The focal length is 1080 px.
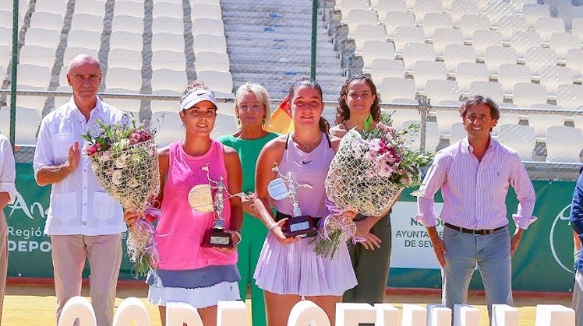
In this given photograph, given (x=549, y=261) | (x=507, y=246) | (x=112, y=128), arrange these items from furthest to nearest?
(x=549, y=261)
(x=507, y=246)
(x=112, y=128)

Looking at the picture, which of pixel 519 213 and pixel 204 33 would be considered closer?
pixel 519 213

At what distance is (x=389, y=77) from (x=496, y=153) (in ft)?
22.3

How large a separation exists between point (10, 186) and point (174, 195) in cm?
125

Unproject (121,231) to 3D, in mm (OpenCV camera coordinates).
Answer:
(-988, 399, 6284)

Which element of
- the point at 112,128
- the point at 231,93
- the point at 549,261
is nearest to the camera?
the point at 112,128

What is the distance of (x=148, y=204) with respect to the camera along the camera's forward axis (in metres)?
5.39

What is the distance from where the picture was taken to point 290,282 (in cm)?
544

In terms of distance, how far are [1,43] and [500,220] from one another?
933 cm

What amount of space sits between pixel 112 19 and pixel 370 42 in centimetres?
371

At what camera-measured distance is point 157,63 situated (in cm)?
1357

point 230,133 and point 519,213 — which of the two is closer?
point 519,213

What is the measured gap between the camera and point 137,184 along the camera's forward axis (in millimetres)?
5227

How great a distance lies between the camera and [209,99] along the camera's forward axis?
5375 millimetres

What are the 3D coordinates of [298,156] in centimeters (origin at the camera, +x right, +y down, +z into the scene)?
(4, -3, 554)

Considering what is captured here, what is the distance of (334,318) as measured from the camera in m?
5.59

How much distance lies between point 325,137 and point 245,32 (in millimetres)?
9634

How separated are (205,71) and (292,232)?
7.92 m

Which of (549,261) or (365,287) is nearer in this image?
(365,287)

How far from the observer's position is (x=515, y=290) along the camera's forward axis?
35.2 ft

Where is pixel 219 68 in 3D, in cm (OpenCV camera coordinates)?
(-90, -118, 1351)

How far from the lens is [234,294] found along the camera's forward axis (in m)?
5.50

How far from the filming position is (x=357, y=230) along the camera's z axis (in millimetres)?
5639
